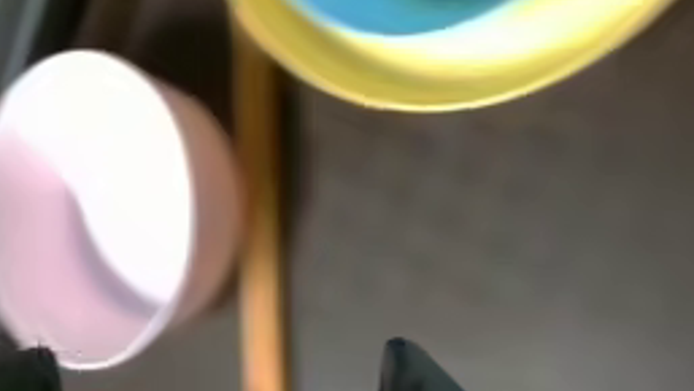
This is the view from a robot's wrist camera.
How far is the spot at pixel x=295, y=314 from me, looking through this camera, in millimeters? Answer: 330 mm.
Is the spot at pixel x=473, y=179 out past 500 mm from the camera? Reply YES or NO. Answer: NO
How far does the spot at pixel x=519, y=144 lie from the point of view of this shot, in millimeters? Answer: Close to 286 mm.
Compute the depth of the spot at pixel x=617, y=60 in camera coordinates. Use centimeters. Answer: The depth is 27.1 cm.
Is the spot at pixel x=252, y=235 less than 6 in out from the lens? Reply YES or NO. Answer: NO
